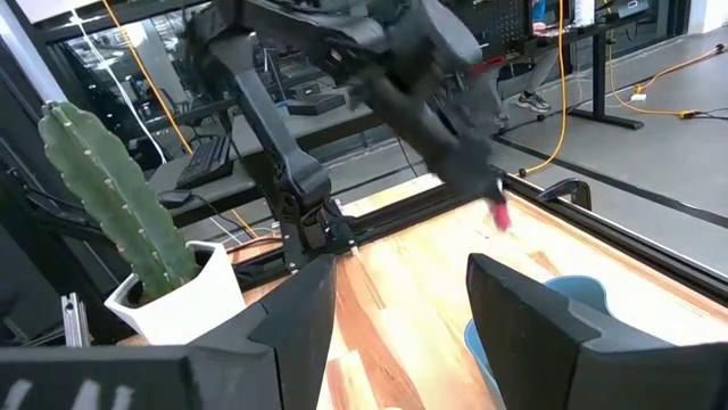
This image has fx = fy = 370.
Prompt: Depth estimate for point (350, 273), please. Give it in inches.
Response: About 23.2in.

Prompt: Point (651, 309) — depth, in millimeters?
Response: About 392mm.

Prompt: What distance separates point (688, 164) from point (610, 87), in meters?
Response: About 1.696m.

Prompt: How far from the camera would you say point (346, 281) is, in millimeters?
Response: About 575mm.

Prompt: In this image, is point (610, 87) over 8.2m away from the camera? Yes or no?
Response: No.

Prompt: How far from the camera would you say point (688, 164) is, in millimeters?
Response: About 2093mm.

